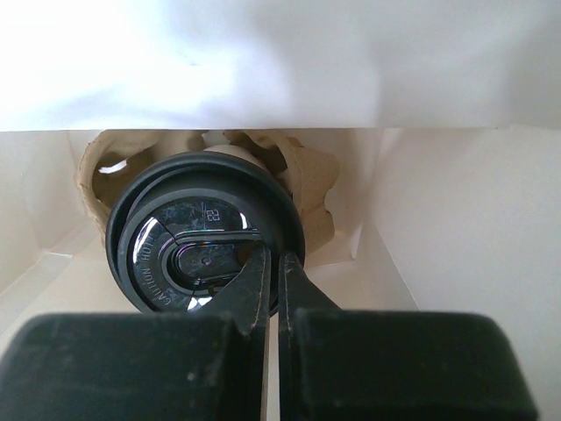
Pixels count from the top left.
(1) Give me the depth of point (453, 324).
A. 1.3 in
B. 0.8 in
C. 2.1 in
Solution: A. 1.3 in
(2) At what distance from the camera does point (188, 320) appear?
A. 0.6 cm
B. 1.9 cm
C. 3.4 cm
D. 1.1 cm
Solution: C. 3.4 cm
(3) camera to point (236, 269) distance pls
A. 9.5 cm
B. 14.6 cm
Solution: B. 14.6 cm
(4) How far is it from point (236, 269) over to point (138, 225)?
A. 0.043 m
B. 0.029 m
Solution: A. 0.043 m
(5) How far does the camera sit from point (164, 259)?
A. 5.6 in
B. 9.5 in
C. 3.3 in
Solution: A. 5.6 in
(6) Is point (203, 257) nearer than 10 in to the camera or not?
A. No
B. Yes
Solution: B. Yes
